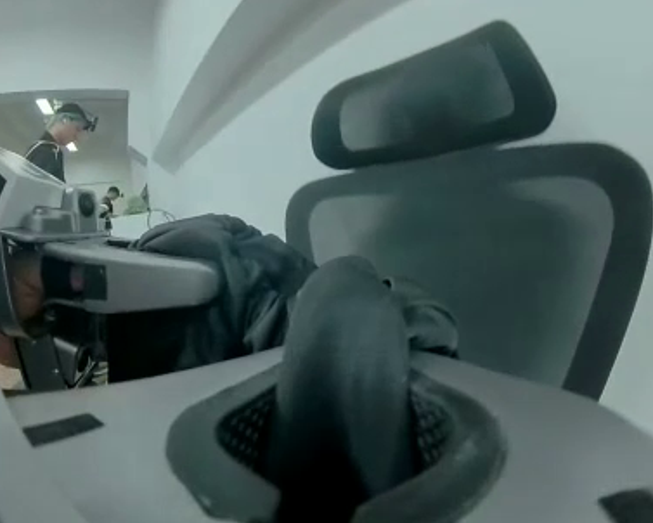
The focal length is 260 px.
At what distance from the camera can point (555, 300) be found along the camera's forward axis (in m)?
0.227

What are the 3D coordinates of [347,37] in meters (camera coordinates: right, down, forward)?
(0.035, -0.454, 0.410)

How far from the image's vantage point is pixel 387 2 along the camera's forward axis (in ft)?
1.057

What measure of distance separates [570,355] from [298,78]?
2.414 feet

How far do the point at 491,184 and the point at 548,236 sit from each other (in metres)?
0.088

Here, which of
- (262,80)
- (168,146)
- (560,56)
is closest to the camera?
(560,56)

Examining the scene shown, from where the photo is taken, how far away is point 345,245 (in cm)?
43.0

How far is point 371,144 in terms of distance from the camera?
1.214 feet

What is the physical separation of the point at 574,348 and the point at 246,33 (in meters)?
0.936

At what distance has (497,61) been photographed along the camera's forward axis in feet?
0.664

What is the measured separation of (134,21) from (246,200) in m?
2.369

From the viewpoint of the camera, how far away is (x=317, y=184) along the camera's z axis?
0.448 m

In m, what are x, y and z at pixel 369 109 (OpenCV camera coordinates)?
(0.065, -0.233, 0.355)

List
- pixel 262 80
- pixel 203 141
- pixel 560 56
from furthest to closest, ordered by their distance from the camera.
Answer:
1. pixel 203 141
2. pixel 262 80
3. pixel 560 56

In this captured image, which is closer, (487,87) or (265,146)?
(487,87)

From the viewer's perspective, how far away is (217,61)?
26.02 inches

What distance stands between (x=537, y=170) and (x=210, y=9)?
0.943 m

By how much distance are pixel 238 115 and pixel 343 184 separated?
2.191 feet

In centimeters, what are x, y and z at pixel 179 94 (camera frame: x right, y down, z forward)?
(-63.3, -65.9, 87.3)

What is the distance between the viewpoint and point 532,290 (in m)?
0.244

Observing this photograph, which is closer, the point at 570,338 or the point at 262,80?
the point at 570,338

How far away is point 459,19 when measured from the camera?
9.97 inches
